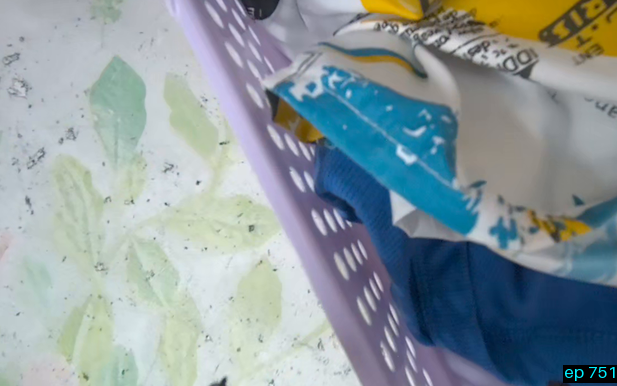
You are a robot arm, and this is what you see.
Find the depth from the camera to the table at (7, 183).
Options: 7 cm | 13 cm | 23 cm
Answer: 23 cm
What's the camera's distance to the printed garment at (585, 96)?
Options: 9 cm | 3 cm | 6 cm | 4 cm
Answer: 9 cm
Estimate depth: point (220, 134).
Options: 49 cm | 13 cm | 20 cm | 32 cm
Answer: 20 cm
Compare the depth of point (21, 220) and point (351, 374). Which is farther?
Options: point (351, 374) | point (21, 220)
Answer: point (21, 220)
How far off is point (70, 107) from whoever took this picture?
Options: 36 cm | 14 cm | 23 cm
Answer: 23 cm
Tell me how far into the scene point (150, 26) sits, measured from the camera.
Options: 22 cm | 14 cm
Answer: 22 cm
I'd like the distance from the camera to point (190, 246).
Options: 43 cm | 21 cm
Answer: 21 cm
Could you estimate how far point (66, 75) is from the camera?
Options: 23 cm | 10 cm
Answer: 23 cm
